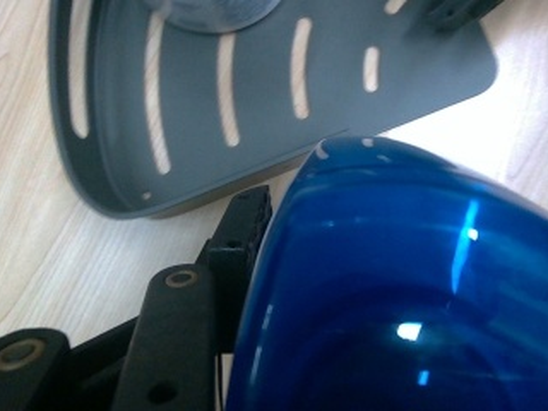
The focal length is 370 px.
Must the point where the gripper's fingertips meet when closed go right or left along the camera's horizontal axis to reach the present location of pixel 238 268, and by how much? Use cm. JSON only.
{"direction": "left", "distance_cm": 2.6}

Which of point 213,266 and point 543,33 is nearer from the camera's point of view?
point 213,266

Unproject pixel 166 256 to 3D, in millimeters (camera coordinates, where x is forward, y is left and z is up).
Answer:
(207, 58, -28)

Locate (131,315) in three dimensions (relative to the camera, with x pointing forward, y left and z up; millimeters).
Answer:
(207, 77, -60)

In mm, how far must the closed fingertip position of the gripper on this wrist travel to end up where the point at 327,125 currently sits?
103

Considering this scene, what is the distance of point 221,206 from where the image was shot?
0.206m

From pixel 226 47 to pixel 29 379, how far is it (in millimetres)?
189

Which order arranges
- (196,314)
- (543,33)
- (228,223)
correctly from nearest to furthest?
(196,314)
(228,223)
(543,33)

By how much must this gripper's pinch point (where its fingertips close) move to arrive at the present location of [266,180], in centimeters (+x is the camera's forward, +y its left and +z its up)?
(9.4, 2.2, 1.6)

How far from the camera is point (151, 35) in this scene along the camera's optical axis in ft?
0.686

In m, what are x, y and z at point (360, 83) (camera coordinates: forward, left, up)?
(0.201, -0.048, 0.067)

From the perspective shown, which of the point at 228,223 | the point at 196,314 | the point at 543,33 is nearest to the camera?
the point at 196,314

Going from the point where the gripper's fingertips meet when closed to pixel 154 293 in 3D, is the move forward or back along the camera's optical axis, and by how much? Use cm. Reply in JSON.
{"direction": "back", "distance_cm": 4.0}

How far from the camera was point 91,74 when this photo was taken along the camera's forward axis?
204mm

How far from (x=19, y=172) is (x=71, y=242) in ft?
0.157

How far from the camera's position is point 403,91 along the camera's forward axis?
0.655 feet

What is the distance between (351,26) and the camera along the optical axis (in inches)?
7.97

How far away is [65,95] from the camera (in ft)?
0.591

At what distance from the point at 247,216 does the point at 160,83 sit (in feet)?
0.474

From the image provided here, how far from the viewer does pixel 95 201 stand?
0.170 meters

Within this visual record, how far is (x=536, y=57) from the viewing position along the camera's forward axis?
19.6cm

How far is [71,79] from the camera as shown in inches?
7.47

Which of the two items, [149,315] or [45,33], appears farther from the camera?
[45,33]

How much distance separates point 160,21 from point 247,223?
16.8 cm

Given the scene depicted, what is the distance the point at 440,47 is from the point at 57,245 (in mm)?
237

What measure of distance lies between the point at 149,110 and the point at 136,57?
0.100ft
